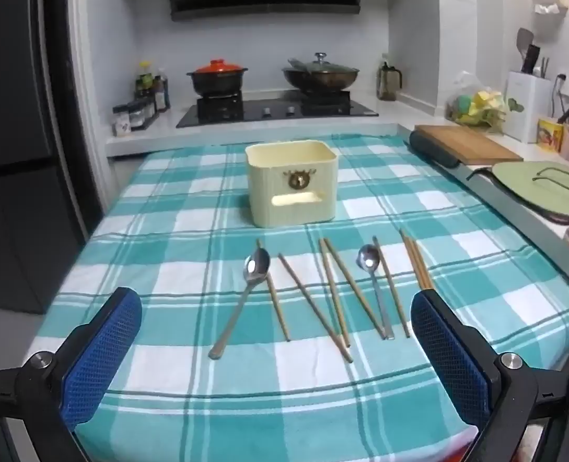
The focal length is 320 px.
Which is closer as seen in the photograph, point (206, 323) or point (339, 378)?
point (339, 378)

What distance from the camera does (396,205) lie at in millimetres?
657

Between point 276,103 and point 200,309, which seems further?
point 276,103

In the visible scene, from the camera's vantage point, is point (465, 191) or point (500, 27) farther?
point (500, 27)

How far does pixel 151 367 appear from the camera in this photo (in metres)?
0.335

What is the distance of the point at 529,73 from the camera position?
782mm

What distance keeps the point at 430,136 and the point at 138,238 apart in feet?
2.642

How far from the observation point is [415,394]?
29.7 centimetres

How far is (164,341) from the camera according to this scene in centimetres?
37.3

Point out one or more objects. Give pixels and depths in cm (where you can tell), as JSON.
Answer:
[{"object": "cream utensil box", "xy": [291, 181], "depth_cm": 55.3}, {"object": "red-lidded pot", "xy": [217, 78], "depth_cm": 110.2}, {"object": "green board", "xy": [553, 189]}, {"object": "teal checked tablecloth", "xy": [173, 395], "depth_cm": 30.2}, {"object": "wooden cutting board", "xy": [466, 144], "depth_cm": 76.8}, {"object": "wok", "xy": [318, 75], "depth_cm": 109.3}]

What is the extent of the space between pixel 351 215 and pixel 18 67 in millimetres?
1132

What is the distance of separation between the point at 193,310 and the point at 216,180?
44.2cm

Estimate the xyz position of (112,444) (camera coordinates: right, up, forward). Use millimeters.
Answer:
(-170, -224, 241)

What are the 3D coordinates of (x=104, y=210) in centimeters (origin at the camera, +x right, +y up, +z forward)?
(-62.5, 6.1, 100.0)

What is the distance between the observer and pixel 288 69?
1.169 meters

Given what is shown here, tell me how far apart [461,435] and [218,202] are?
611 millimetres

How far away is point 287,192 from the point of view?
0.564 meters

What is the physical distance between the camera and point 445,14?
2.974 feet
